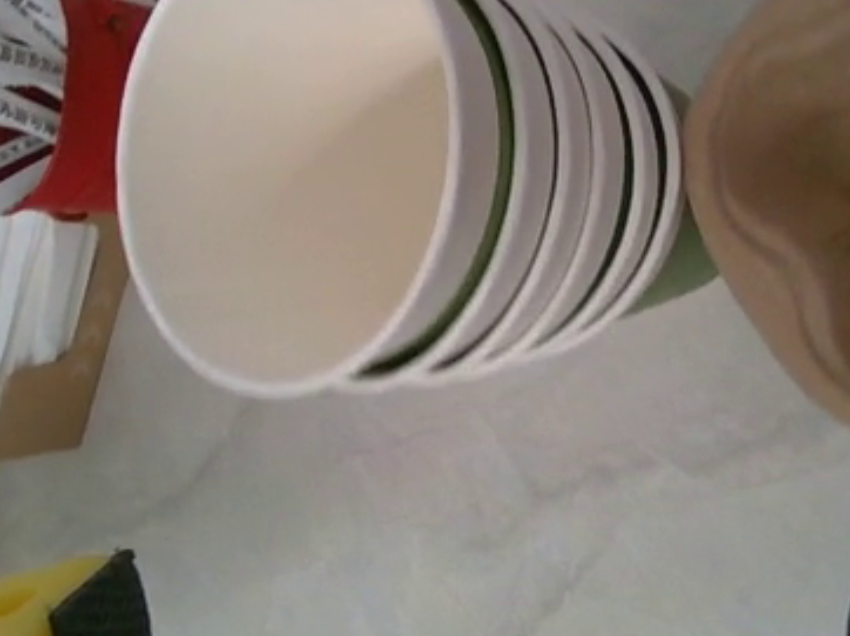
Input: Starting from the centre of the picture, which direction leads away from the takeout coffee near <282, 144>, right or left?
Options: right | left
Output: right
Input: To slide the takeout coffee near <282, 144> to the horizontal centre of the photo, which way should it move, right or left?
Options: right | left
Output: right
